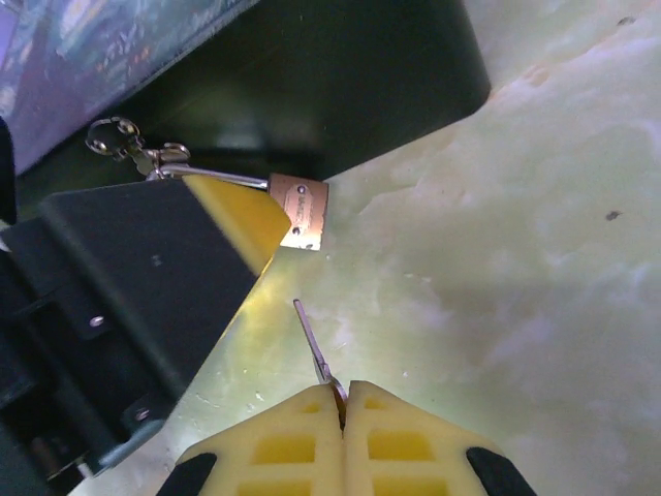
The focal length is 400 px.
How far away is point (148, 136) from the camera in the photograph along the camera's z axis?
0.472 ft

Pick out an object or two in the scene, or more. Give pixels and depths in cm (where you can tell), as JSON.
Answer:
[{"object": "painted box", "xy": [340, 83], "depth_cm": 13.3}, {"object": "padlock", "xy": [301, 214], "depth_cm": 16.7}, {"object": "green table", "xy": [537, 258], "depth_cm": 12.8}, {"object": "key", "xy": [310, 336]}]

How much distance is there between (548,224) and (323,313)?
0.089 m

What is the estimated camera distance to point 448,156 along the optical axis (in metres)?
0.157

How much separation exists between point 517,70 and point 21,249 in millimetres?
171

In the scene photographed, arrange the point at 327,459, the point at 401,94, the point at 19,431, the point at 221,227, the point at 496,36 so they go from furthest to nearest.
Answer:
the point at 496,36
the point at 401,94
the point at 221,227
the point at 19,431
the point at 327,459

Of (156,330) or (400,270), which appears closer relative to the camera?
(156,330)

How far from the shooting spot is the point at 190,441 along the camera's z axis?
0.181 m

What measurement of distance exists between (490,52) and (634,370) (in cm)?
12.6

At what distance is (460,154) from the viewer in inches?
6.09

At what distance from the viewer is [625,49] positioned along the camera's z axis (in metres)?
0.134

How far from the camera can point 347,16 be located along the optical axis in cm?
11.0

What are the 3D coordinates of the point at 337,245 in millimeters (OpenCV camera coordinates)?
(2, -1, 172)

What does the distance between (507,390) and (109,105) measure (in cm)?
15.8

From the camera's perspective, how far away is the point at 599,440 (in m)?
0.106

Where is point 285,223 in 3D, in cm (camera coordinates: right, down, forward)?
(-1.7, -0.9, 14.0)

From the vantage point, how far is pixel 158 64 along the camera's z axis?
123mm
